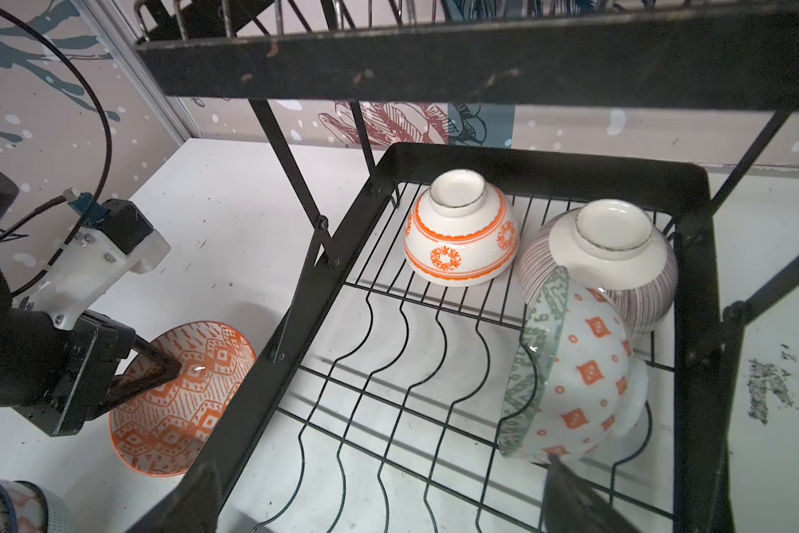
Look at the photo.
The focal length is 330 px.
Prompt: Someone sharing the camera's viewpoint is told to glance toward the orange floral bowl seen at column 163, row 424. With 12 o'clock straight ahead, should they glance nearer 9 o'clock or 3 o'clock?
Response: 9 o'clock

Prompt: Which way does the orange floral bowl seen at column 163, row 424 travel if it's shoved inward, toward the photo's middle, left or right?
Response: Right

